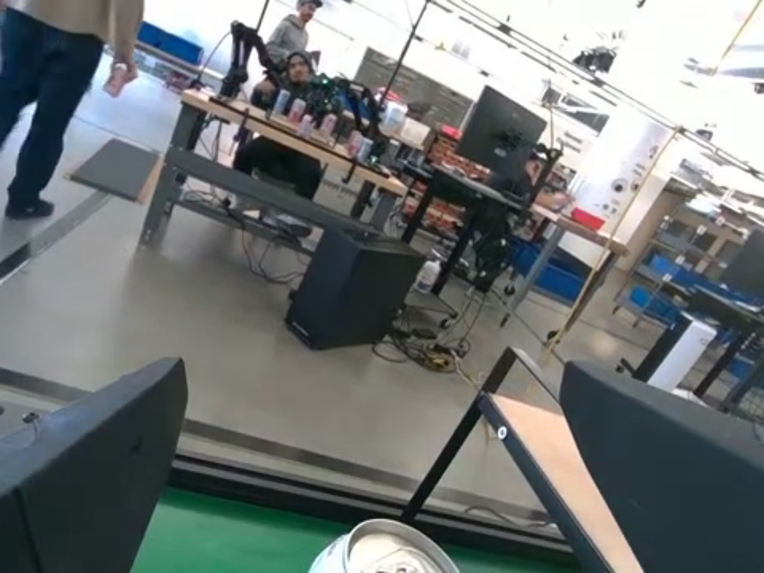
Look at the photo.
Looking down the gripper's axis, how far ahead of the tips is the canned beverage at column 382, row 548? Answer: Approx. 7 in.
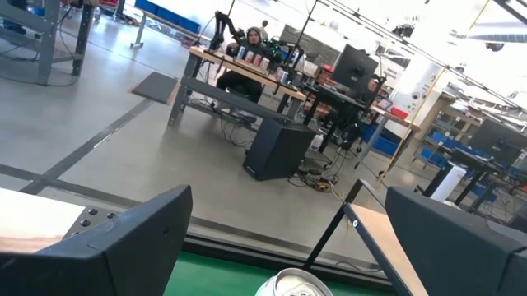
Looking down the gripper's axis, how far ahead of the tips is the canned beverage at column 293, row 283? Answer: Approx. 7 in.
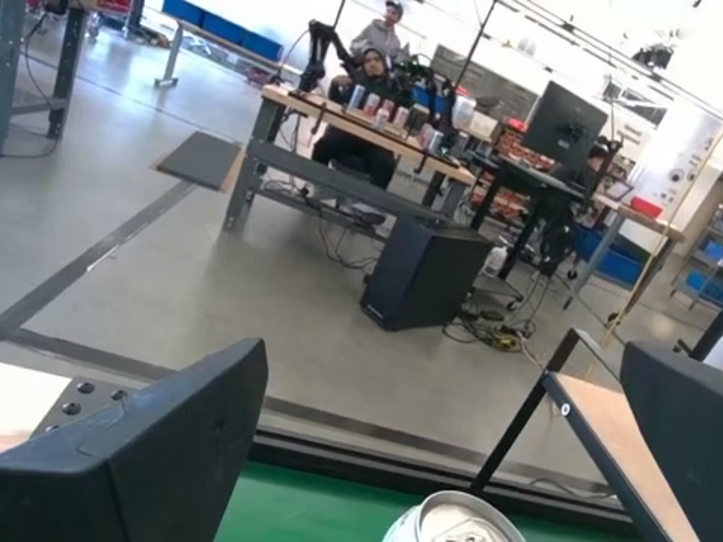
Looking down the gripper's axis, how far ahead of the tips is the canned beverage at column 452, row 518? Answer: Approx. 7 in.
